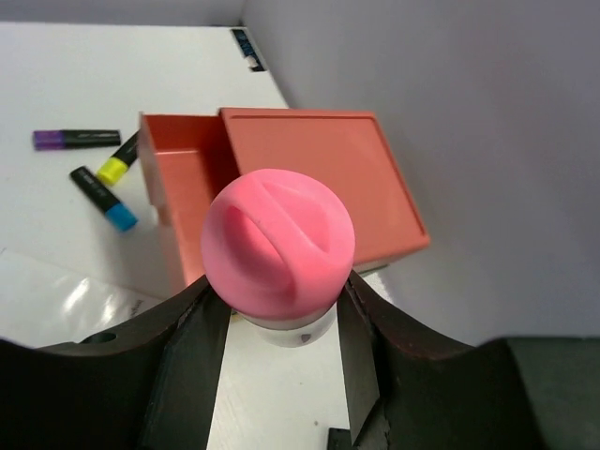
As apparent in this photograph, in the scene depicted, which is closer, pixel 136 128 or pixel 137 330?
pixel 137 330

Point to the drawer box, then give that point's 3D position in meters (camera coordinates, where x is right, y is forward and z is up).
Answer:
(323, 145), at (0.026, 0.403, 0.093)

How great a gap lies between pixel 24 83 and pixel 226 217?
58.6 cm

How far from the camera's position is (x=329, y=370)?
0.54 m

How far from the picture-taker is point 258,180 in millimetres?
107

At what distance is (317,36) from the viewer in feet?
2.04

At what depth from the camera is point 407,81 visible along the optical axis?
50.9cm

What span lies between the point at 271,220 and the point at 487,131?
0.43 meters

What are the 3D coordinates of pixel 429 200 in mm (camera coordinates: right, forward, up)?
(188, 533, 44)

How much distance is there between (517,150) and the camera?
0.42 m

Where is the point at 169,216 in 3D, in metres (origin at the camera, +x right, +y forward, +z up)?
(-0.110, 0.309, 0.012)

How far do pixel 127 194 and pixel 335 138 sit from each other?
0.30 metres

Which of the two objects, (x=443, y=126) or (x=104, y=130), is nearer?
(x=443, y=126)

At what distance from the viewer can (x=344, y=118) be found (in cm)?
43.4

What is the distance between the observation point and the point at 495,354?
3.6cm

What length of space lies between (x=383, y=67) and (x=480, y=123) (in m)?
0.17

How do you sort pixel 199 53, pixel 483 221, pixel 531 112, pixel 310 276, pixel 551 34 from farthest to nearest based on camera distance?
pixel 199 53 > pixel 483 221 > pixel 531 112 > pixel 551 34 > pixel 310 276

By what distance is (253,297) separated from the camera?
0.340 ft

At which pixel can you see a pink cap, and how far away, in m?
[278, 246], 0.100 m
